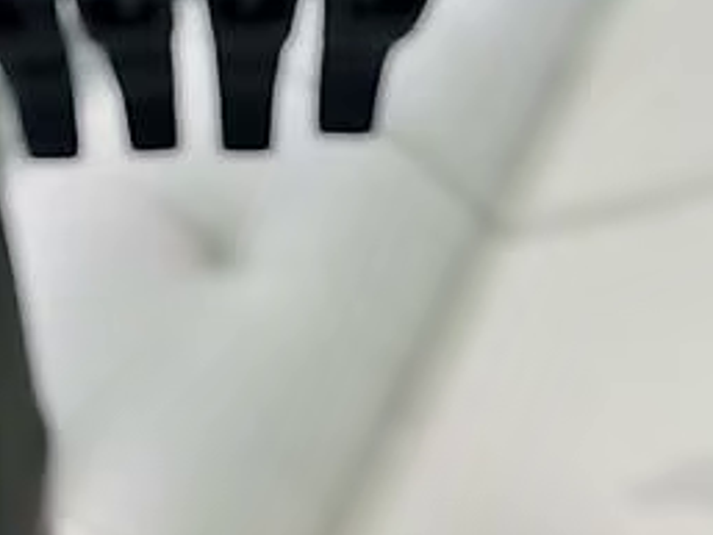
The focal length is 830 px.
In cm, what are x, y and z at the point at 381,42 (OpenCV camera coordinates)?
(0.3, -2.9, 10.8)

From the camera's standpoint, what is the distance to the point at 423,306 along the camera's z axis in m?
0.60

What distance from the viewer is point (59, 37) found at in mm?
91

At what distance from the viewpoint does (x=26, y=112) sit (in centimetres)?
9.7

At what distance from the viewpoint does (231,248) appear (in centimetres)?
55.5

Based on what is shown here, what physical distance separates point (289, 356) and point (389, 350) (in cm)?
7.1

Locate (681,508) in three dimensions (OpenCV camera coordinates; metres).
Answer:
(0.141, 0.104, 0.418)

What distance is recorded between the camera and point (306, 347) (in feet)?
1.79

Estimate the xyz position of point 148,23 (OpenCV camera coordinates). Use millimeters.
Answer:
(-24, -29, 93)

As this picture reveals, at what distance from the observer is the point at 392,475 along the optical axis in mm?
548

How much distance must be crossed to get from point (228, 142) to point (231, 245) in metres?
0.44

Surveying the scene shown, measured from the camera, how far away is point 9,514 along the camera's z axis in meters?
0.10

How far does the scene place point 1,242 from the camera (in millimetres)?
88

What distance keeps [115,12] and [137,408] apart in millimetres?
427

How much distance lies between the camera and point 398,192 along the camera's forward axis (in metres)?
0.62
